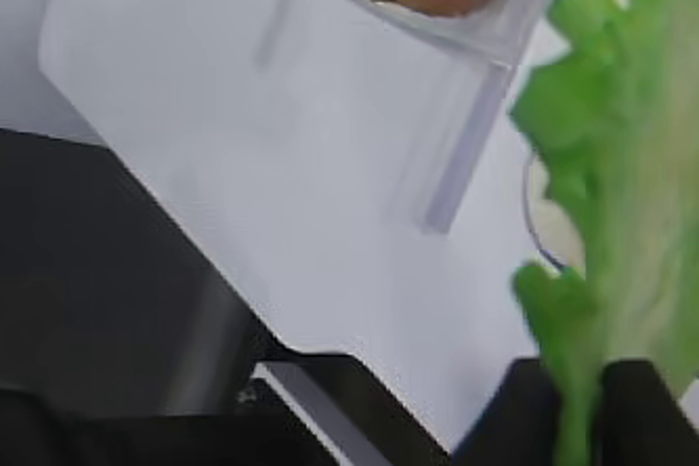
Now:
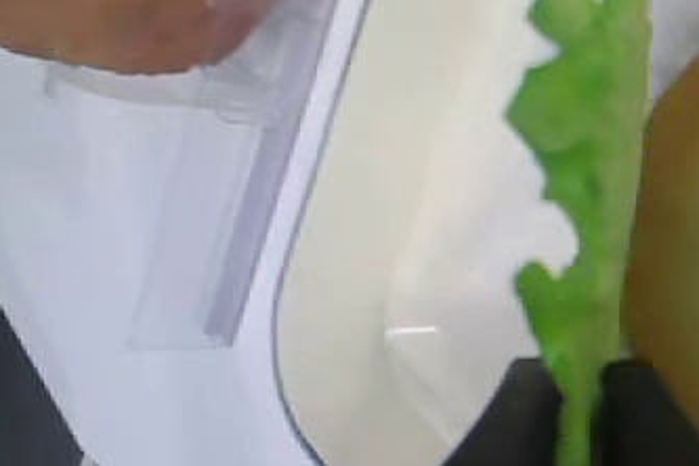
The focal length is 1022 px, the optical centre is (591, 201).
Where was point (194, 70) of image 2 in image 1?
[457, 17]
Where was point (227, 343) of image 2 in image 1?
[443, 231]
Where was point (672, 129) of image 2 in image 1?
out of view
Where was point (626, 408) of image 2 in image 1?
on the gripper
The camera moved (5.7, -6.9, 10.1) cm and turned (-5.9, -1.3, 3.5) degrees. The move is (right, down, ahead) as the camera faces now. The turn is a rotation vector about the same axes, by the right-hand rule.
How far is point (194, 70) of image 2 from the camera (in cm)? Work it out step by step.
Match in image 1: (457, 17)
Lens distortion: small
Corrected for the turn = (457, 17) rotated by (5.9, 1.3, -3.5) degrees = (463, -85)
Disparity in x = 463 - 194 = 269 px
Pixels from centre = 463 - 591 = -128 px
Depth = (focal length * move right - pixels from centre * move ahead) / disparity = (1022 * 5.7 - (-128) * 10.1) / 269 = (5825.4 - (-1292.8)) / 269 = 7118.2 / 269 = 26.5 cm
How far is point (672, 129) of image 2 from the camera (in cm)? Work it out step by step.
Match in image 1: out of view, so can't triangulate
Depth ≈ 16.7 cm
